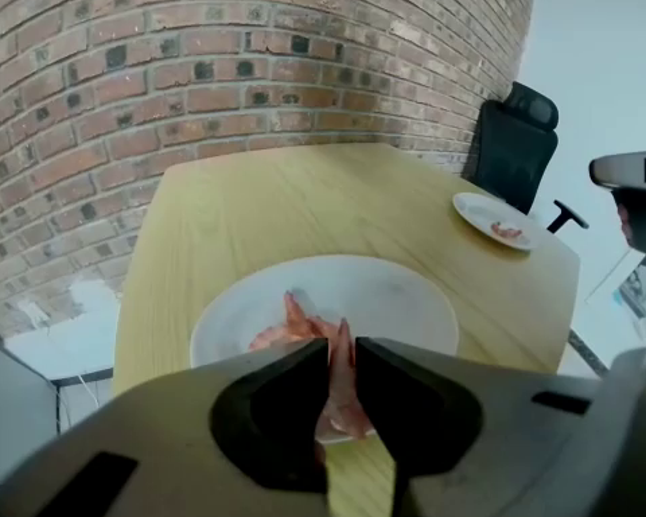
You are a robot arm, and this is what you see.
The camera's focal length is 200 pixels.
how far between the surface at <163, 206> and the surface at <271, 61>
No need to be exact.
approx 37 centimeters
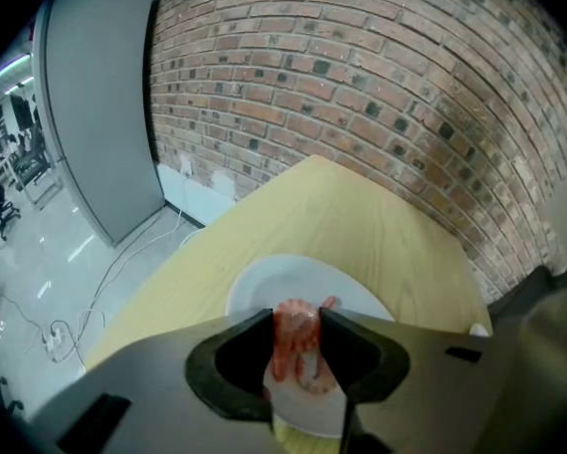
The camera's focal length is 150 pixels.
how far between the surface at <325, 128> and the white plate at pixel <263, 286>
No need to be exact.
approx 46 centimeters
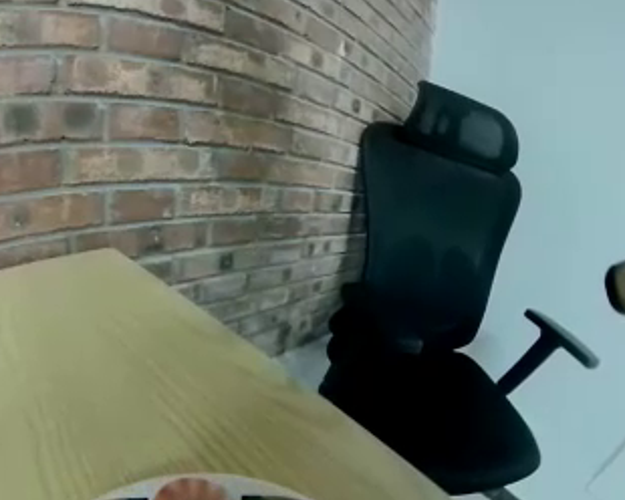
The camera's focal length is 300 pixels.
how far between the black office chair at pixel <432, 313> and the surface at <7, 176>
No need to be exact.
approx 101 centimeters
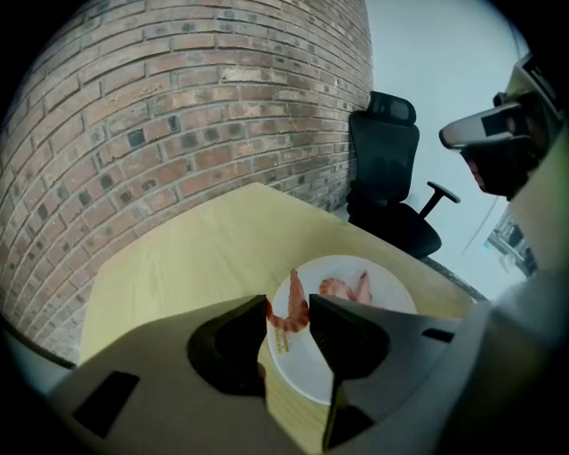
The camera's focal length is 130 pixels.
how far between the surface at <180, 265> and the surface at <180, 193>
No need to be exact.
approx 24 centimeters
